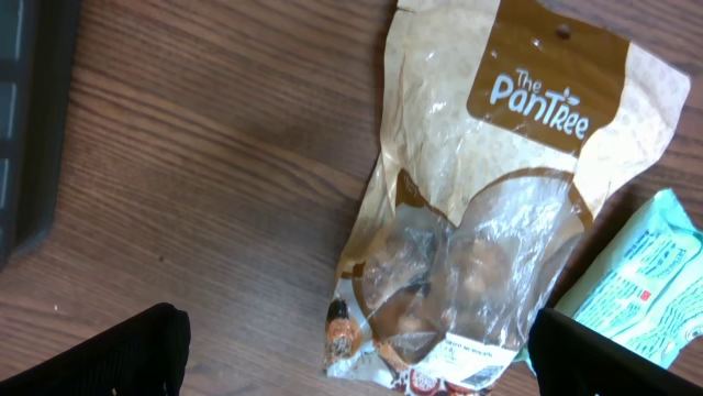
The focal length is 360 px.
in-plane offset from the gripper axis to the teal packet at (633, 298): 149 mm to the right / 57 mm down
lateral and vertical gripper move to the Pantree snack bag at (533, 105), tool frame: 81 mm to the right / 40 mm up
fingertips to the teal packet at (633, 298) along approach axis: 74 mm
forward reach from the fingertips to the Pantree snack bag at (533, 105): 89 mm
